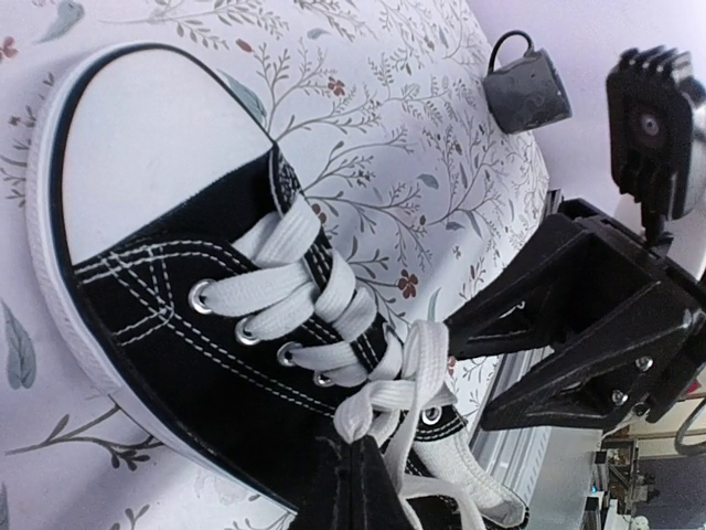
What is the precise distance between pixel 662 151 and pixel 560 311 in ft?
0.30

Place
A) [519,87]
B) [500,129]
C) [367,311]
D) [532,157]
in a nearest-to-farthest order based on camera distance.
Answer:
[367,311], [519,87], [500,129], [532,157]

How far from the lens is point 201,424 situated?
0.09 metres

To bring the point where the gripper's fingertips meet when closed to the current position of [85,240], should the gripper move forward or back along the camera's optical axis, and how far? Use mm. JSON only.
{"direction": "back", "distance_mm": 20}

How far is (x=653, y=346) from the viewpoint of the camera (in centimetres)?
9.3

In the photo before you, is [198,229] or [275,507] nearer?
[198,229]

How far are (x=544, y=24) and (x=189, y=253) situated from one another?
63.5 centimetres

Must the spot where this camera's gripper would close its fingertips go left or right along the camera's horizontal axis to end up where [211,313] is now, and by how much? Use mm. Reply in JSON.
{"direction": "left", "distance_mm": 37}

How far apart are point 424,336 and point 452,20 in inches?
17.38

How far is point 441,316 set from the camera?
237 mm

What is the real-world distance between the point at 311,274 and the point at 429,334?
0.133 feet

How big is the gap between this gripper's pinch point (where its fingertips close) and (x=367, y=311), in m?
0.04

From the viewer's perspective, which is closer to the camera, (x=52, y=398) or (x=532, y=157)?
(x=52, y=398)

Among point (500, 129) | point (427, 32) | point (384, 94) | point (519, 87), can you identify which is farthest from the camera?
point (500, 129)

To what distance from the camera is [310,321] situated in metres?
0.11

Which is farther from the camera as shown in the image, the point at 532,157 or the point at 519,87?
the point at 532,157

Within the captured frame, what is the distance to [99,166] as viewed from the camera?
75mm

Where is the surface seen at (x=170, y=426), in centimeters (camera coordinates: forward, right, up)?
(8.8, -4.9, -4.5)

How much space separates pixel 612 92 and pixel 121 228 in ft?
0.48

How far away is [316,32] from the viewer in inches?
7.89

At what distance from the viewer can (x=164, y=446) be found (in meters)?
0.11

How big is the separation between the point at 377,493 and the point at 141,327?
6.7 cm

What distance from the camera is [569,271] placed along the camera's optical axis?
0.14 meters

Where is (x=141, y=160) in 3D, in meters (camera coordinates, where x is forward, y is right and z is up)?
(0.080, -0.051, 0.024)

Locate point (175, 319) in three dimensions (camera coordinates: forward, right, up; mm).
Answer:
(88, -44, -15)

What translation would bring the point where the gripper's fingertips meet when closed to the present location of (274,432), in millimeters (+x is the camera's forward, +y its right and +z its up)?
(14, -24, -2)

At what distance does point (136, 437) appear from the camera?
10.0 centimetres
